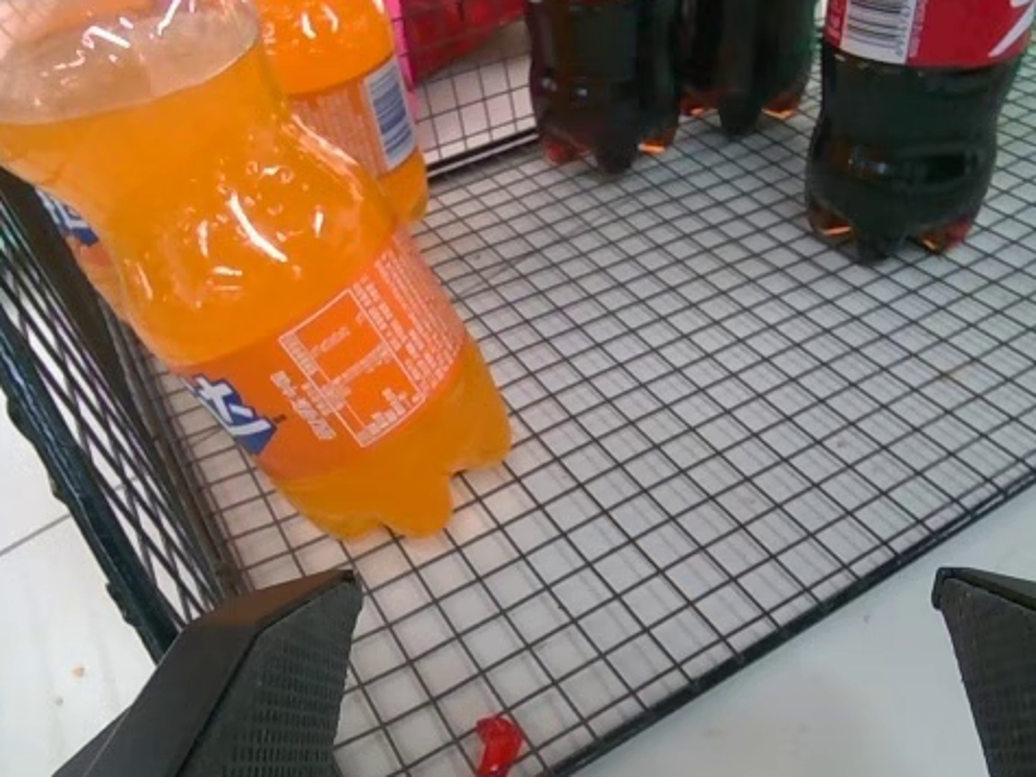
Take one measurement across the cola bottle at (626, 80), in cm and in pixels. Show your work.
Actual size ≈ 5.7 cm
Opposite edges: (531, 80), (679, 80)
Size in the image = 679 - 531 = 148 px
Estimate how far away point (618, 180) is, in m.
0.35
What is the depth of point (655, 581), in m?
0.21
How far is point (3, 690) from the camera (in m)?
0.21
